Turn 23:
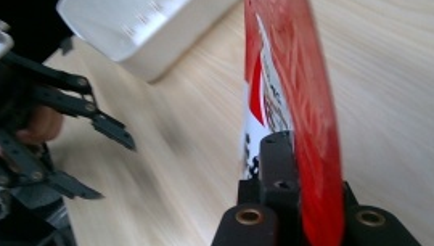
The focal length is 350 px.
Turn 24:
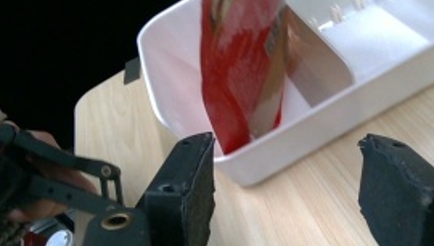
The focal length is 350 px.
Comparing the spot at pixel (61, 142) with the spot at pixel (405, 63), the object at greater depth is the spot at pixel (61, 142).
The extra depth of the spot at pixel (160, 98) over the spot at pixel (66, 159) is 5.6 centimetres.
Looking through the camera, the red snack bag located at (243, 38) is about 20.8 centimetres away.
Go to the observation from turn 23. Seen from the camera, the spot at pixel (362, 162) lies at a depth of 23.9 centimetres.
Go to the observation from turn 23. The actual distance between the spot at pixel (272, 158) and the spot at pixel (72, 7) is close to 45.0 centimetres.
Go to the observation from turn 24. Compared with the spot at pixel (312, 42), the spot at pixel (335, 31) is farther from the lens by 4.5 centimetres.
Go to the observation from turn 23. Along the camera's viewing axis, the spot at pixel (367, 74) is 27.5 centimetres out.
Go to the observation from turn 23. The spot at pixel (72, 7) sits 46.8 centimetres from the camera.
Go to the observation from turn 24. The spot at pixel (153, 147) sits 34.4 centimetres from the camera.
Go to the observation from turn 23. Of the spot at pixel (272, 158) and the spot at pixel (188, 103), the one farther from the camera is the spot at pixel (188, 103).
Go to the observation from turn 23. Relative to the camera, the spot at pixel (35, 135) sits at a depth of 31.6 centimetres.
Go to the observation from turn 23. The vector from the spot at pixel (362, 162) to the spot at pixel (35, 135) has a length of 26.9 centimetres.
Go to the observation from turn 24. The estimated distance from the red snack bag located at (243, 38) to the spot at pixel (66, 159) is 12.2 centimetres.
